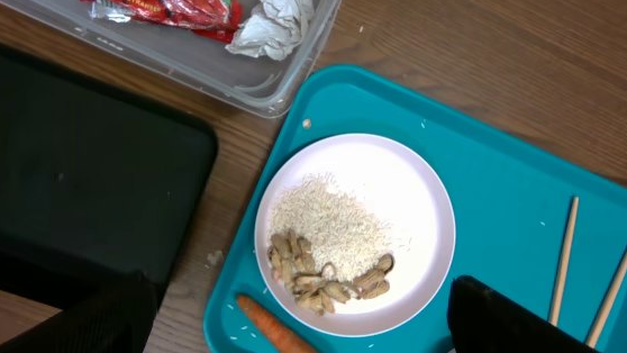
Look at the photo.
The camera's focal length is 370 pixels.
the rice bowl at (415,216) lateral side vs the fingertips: right
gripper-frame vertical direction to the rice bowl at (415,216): down
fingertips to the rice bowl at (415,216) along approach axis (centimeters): 22
